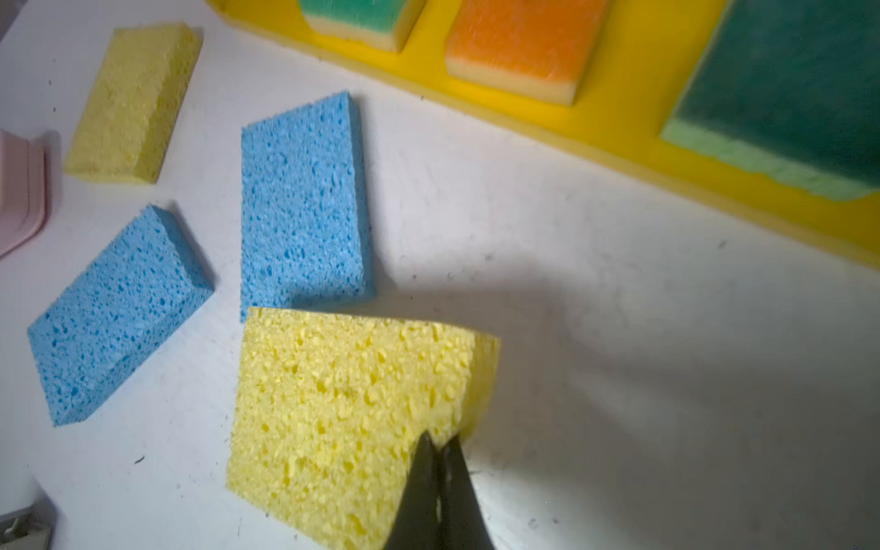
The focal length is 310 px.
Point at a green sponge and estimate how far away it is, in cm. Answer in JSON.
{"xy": [777, 109], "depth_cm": 11.5}
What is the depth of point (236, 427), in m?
0.127
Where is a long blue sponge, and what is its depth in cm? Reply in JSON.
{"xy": [307, 250], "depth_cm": 16.8}
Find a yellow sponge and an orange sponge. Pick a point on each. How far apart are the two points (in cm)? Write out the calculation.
Yellow sponge: at (126, 123), depth ≈ 22.8 cm
Orange sponge: at (520, 44), depth ≈ 14.4 cm
Offset in the image plane ≈ 26.9 cm
Depth offset = 22.8 - 14.4 = 8.4 cm
Straight-line distance = sqrt(offset in the image plane^2 + depth offset^2) = sqrt(26.9^2 + 8.4^2) = 28.2 cm
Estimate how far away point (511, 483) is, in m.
0.138
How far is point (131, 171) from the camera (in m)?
0.216
